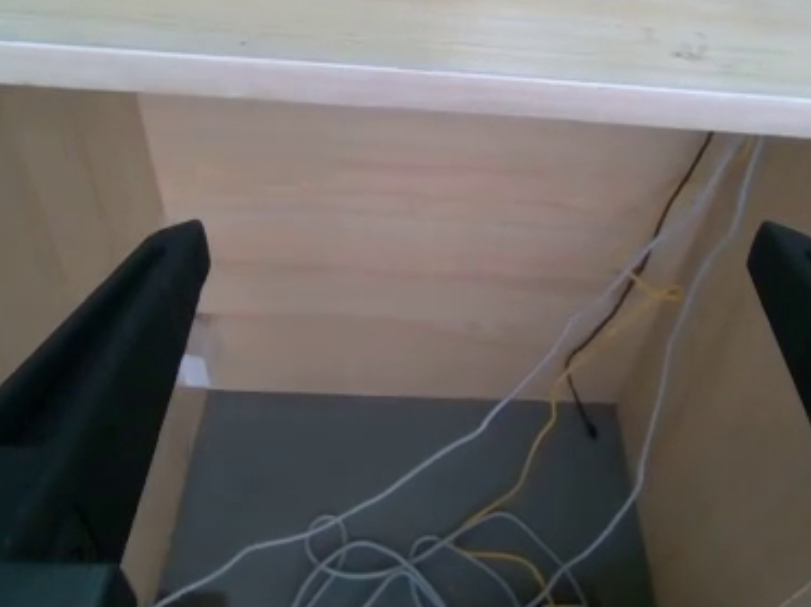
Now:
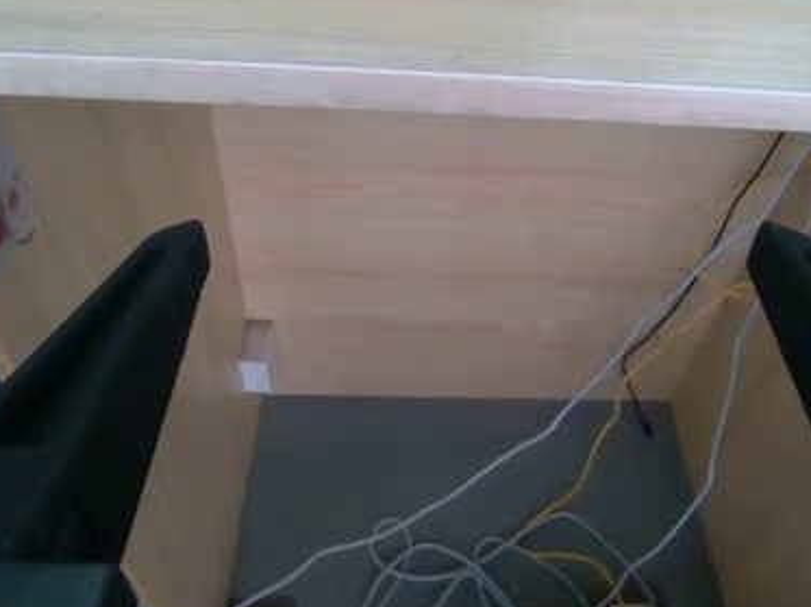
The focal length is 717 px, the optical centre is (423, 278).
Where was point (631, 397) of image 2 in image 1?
[574, 398]
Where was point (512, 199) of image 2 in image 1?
[443, 196]
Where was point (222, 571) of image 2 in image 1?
[151, 564]
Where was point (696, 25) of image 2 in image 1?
[508, 15]
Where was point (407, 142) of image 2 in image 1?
[334, 138]
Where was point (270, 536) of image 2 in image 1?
[203, 530]
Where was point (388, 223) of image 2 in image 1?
[320, 218]
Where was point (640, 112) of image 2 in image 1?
[437, 100]
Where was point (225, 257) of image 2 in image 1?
hidden
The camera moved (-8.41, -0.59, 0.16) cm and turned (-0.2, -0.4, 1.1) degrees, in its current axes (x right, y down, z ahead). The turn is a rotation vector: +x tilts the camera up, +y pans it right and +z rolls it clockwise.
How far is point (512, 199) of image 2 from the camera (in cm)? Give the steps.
In image 1: (443, 196)
Lens distortion: small
Corrected for the turn = (443, 196) rotated by (0.2, 0.4, -1.1) degrees = (446, 193)
Disparity in x = 446 − 512 = -66 px
Pixels from centre = 446 − 423 = 23 px
Depth = (focal length × move right − pixels from centre × move ahead) ÷ disparity = (717 × (-8.41) − 23 × 0.16) ÷ (-66) = (-6029.97 − 3.68) ÷ (-66) = -6033.65 ÷ (-66) = 91.4 cm
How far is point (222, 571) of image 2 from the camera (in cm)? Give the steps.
In image 1: (151, 564)
Lens distortion: small
Corrected for the turn = (151, 564) rotated by (0.2, 0.4, -1.1) degrees = (163, 565)
Disparity in x = 163 − 222 = -59 px
Pixels from centre = 163 − 423 = -260 px
Depth = (focal length × move right − pixels from centre × move ahead) ÷ disparity = (717 × (-8.41) − (-260) × 0.16) ÷ (-59) = (-6029.97 − (-41.6)) ÷ (-59) = -5988.37 ÷ (-59) = 101.5 cm
